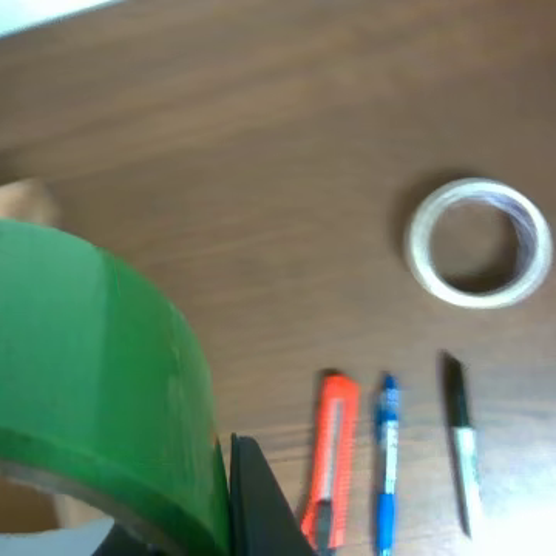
### Coming at the pen at x=386, y=416 from the same side as the tape roll at x=476, y=190: is that the right or left in the camera image?
right

### Suppose the lens faces north horizontally: is the pen at x=386, y=416 more to the east or west of the image centre?
east

